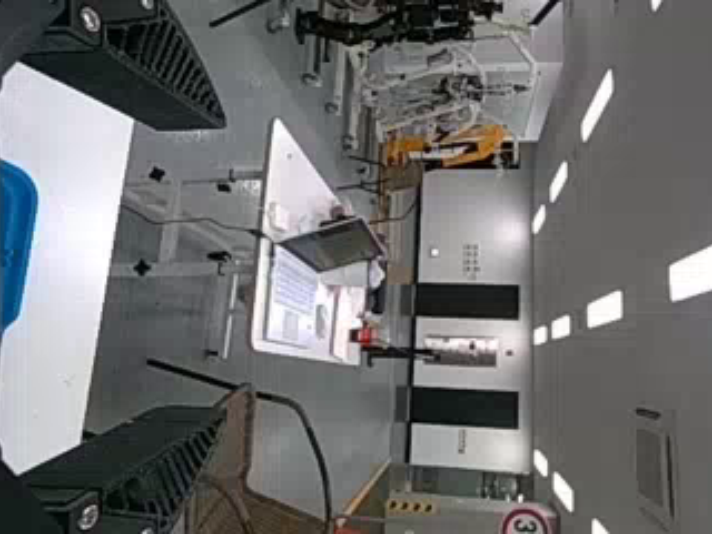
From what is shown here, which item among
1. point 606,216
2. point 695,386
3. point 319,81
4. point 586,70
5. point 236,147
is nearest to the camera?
point 236,147

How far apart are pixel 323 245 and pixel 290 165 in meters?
0.24

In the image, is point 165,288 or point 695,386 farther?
point 695,386

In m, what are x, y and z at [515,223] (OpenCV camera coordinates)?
(3.038, -0.830, 8.954)

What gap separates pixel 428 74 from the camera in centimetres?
503.0

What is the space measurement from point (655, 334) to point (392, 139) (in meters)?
4.23

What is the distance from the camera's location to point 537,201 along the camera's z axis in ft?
28.93

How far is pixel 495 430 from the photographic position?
362.56 inches

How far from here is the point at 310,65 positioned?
11.788 feet

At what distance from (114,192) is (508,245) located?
8.96 meters

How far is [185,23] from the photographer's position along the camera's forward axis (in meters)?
2.16

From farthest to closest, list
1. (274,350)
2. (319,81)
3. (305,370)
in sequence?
(305,370) > (319,81) > (274,350)

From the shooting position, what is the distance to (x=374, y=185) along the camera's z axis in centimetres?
536.0

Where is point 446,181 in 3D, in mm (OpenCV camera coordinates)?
(1745, -1650, 9165)

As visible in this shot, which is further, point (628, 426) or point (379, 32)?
point (628, 426)

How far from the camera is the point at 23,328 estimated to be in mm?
500

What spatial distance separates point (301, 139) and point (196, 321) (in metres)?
1.79

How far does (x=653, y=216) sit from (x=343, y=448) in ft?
12.60

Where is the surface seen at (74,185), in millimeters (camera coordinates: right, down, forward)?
(-305, -89, 556)

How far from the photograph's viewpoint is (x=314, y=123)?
3.83 metres

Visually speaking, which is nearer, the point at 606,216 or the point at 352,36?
the point at 352,36

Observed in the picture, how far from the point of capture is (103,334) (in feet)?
5.55

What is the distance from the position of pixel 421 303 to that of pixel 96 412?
7.91 m
